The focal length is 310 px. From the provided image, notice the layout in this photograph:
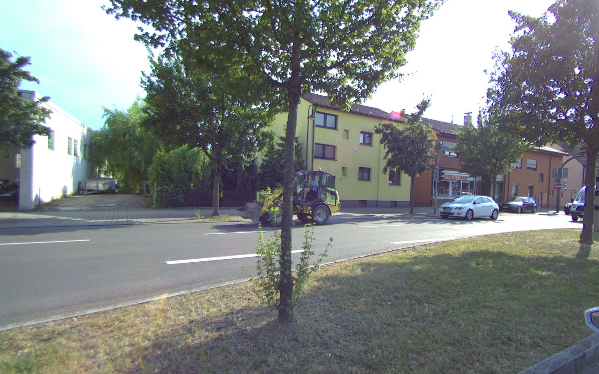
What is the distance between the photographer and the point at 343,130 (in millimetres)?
23630

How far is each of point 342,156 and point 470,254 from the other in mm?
16922

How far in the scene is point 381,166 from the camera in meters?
21.6

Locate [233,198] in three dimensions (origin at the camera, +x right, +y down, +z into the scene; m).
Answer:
(-4.35, 0.55, 19.58)

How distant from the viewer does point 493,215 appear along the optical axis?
19.8 m

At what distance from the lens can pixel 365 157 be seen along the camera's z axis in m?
24.7

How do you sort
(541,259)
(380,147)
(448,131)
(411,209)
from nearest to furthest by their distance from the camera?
(541,259), (411,209), (380,147), (448,131)

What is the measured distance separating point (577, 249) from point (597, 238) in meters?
3.18

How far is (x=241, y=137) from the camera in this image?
1484 centimetres

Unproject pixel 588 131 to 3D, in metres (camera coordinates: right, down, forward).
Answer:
(8.40, -1.63, 9.00)

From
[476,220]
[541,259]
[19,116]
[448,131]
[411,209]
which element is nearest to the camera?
[541,259]

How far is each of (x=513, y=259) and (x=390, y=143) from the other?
13.4 m

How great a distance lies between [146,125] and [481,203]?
62.4ft

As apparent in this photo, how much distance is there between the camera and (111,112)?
24882 millimetres

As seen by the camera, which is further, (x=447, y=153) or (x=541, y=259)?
(x=447, y=153)

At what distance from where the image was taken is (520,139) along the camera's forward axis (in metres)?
11.2

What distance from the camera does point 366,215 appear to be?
17901mm

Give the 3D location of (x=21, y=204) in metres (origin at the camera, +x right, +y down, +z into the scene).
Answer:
(-12.55, 0.66, 13.73)

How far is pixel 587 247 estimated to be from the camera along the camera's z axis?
26.9 ft

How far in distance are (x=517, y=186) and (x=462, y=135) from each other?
16934mm

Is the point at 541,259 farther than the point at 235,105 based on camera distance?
Yes

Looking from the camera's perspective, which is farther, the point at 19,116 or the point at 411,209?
the point at 411,209

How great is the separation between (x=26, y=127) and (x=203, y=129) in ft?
21.1
